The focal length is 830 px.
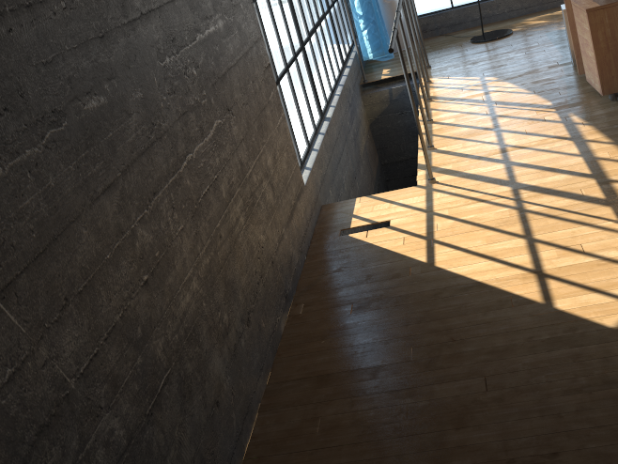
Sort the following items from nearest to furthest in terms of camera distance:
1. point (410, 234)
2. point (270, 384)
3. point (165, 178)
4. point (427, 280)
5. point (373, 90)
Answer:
point (165, 178) < point (270, 384) < point (427, 280) < point (410, 234) < point (373, 90)

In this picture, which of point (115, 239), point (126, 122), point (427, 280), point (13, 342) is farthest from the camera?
point (427, 280)

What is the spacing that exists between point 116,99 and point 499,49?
5174 millimetres

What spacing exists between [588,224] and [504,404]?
119 centimetres

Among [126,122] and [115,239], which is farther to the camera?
[126,122]

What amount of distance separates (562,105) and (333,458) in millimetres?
3146

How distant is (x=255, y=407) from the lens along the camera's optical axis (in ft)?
9.27

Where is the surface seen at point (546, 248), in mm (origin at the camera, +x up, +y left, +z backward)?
(-62, -938, -3325)

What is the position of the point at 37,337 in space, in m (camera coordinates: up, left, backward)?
(-0.20, 0.52, -1.64)

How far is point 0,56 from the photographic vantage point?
1.65 metres

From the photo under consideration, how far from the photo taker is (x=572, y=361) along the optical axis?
2616 mm

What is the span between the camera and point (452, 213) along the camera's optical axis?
389 cm

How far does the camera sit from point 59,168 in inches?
71.5

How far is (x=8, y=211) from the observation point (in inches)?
63.2

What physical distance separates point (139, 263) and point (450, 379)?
1.11m

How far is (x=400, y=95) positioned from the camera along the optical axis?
6.86 meters

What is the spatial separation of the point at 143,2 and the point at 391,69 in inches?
192

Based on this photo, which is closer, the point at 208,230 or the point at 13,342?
the point at 13,342

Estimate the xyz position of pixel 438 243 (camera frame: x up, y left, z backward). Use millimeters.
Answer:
(-48, -559, -3633)

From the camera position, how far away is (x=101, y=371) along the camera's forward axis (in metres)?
1.86

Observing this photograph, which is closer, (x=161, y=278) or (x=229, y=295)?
(x=161, y=278)

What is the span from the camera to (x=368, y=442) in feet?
8.30

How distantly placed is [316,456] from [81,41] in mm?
1366
